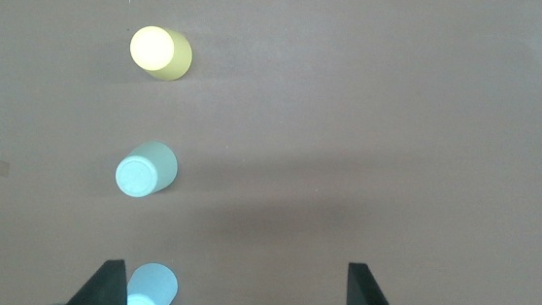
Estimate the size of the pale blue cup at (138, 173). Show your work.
Real size: about 9.4 cm
Opposite edges: (117, 184), (174, 155)
Size in pixels = sqrt((174 - 117)^2 + (184 - 155)^2) = 64 px
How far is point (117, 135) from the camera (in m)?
0.572
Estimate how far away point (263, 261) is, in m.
0.596
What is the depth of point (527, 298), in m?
0.611
